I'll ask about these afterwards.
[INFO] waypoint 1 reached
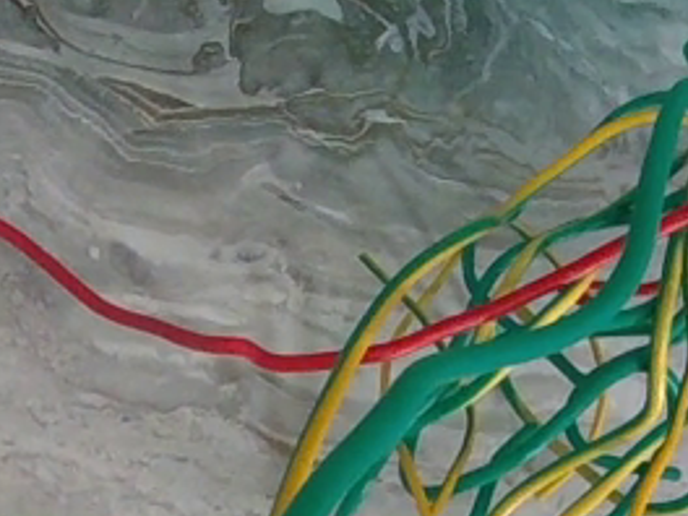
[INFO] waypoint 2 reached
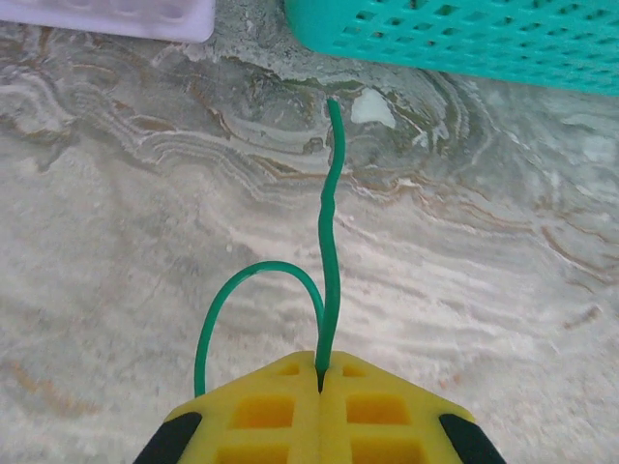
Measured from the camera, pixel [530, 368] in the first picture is 257 mm away.
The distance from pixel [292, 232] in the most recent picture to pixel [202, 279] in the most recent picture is 40 mm.
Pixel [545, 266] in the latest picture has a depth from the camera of 187 mm.
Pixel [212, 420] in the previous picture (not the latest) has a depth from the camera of 208 mm.
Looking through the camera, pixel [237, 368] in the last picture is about 147 mm away.
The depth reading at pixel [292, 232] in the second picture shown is 158 mm.
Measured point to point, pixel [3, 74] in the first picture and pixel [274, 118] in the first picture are 63 mm apart.
